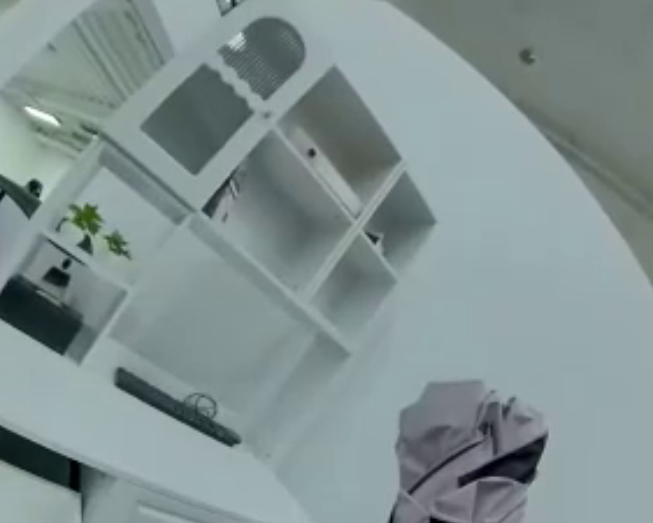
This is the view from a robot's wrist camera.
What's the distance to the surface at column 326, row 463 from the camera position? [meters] 0.971 m.
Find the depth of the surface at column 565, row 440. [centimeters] About 105.3 cm.
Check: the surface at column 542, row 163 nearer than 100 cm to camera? No.
